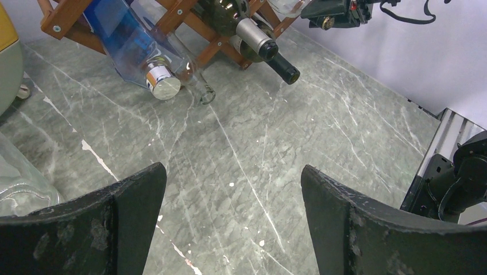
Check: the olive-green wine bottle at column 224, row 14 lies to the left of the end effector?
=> Yep
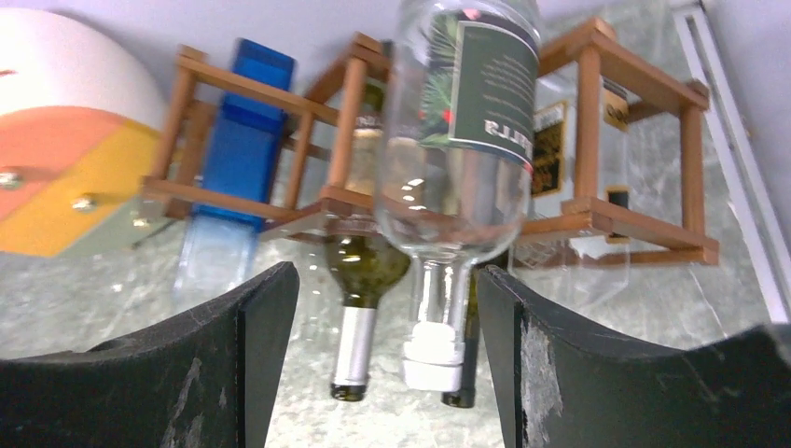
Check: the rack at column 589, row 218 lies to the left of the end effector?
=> Nope
